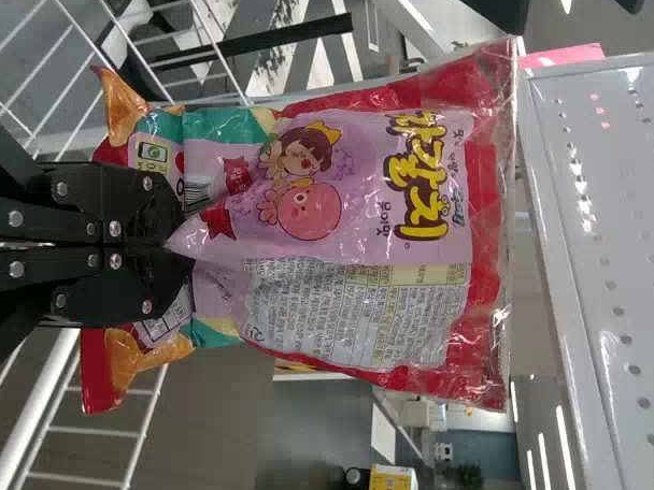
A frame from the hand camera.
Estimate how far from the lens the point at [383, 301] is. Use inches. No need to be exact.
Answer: Estimated at 7in.
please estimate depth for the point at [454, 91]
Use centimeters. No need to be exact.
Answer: Estimated at 19cm.
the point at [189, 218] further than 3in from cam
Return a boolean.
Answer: True
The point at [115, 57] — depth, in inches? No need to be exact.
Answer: Somewhere near 63in.
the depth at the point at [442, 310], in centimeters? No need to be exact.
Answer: 18cm, roughly.
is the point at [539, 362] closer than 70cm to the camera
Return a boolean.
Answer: False
